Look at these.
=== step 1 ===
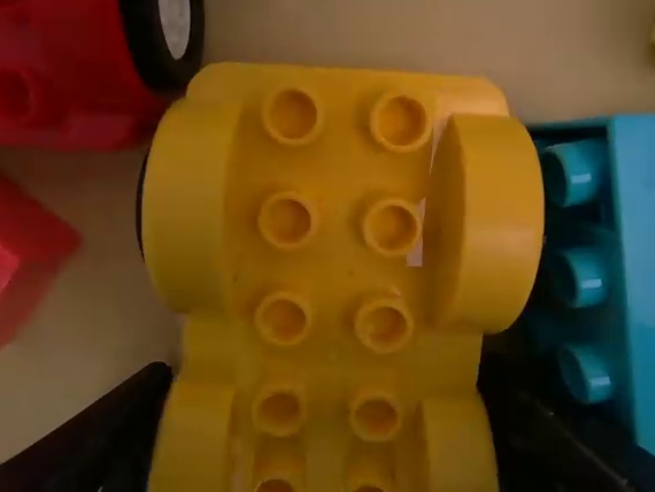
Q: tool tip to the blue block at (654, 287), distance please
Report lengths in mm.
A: 61
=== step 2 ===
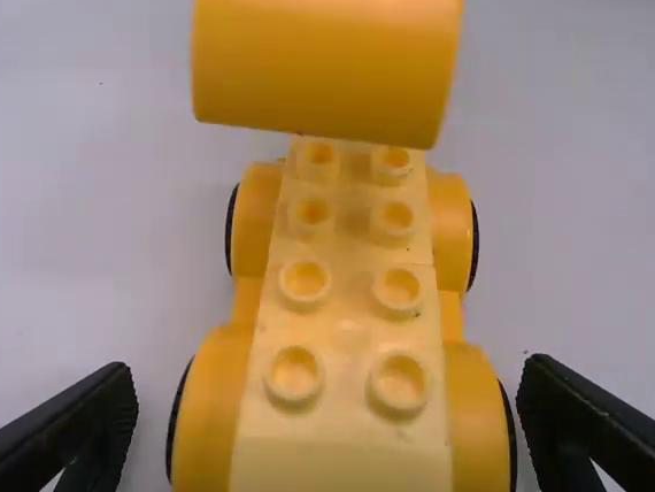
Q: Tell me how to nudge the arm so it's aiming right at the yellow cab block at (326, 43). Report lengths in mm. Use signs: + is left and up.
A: 0, 68
